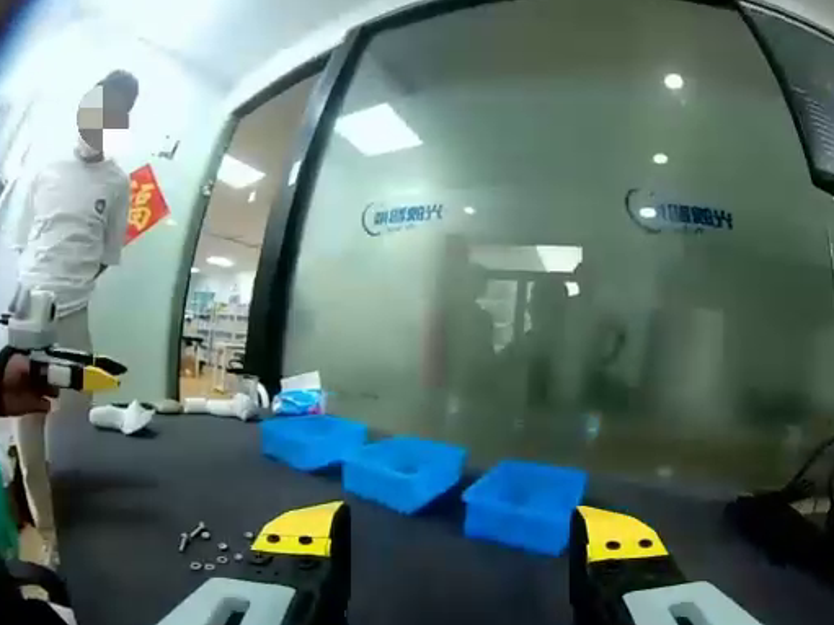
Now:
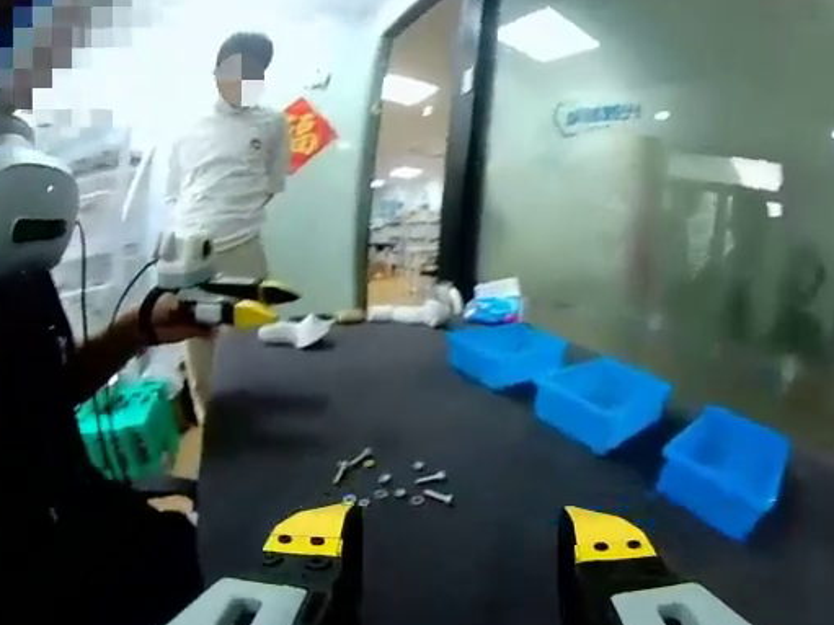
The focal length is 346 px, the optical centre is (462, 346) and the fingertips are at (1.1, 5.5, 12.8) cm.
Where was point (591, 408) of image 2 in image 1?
[396, 475]
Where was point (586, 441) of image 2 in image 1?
[393, 505]
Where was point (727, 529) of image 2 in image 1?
[544, 548]
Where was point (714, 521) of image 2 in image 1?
[529, 544]
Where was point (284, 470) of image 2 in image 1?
[133, 541]
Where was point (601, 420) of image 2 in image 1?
[405, 484]
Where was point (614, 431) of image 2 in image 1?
[419, 493]
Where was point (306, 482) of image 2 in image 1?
[154, 551]
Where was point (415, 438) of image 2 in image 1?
[242, 512]
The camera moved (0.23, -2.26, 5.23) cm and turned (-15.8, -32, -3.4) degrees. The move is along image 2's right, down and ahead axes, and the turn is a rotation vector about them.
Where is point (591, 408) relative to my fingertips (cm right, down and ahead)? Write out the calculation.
In image 1: (396, 475)
Lens distortion: too large to triangulate
Depth by eye ≈ 33.6 cm
Right of the camera ≈ 13.3 cm
Down from the camera ≈ 6.4 cm
Offset = (right, down, depth) - fingertips = (13.3, 6.4, 33.6) - (1.1, 5.5, 12.8) = (12.2, 0.9, 20.8) cm
Would the fingertips close on that exact spot? no
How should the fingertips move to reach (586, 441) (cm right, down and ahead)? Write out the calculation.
In image 1: (393, 505)
Lens distortion: too large to triangulate
Depth by eye ≈ 34.9 cm
Right of the camera ≈ 13.5 cm
Down from the camera ≈ 10.3 cm
Offset = (right, down, depth) - fingertips = (13.5, 10.3, 34.9) - (1.1, 5.5, 12.8) = (12.4, 4.8, 22.1) cm
Would the fingertips close on that exact spot? no
